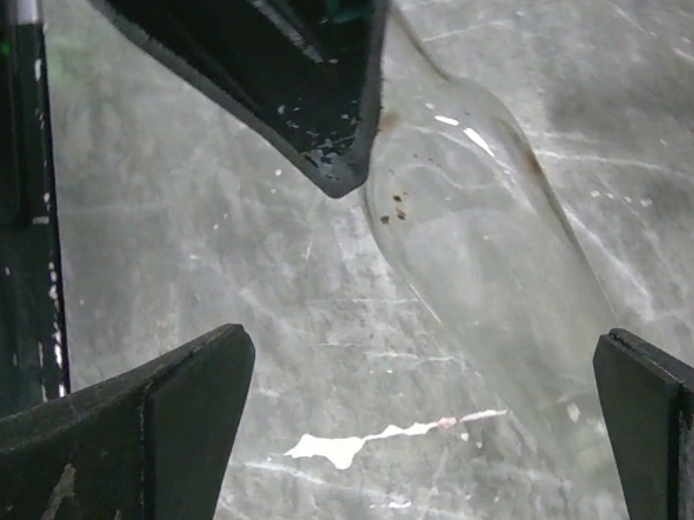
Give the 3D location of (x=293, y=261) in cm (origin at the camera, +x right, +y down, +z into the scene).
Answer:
(-2.7, 0.1, 33.3)

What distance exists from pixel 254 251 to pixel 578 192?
185mm

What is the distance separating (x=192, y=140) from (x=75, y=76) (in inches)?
2.98

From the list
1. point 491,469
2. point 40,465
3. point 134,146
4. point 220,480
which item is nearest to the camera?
point 40,465

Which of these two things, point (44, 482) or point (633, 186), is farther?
point (633, 186)

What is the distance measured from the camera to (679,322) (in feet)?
1.018

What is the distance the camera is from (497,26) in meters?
0.351

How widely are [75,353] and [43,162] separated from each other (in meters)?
0.105

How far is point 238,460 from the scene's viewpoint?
0.315m

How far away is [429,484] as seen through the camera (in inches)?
12.02

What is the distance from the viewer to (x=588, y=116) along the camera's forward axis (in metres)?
0.336

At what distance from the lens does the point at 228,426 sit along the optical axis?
14.1 centimetres

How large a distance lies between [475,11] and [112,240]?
0.801ft

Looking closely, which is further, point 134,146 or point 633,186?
point 134,146

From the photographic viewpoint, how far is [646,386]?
10.5 centimetres

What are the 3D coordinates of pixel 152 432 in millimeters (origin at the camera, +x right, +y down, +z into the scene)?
(-32, 29, 106)

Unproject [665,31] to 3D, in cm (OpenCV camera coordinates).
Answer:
(19.6, -14.2, 34.4)

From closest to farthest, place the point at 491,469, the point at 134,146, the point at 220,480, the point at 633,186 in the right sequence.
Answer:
1. the point at 220,480
2. the point at 491,469
3. the point at 633,186
4. the point at 134,146

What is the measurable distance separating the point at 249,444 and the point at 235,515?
0.035 meters

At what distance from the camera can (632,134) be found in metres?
0.333

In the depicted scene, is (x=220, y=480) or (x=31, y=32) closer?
(x=220, y=480)

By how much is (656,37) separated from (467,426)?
26.1 cm

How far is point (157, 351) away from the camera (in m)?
0.329
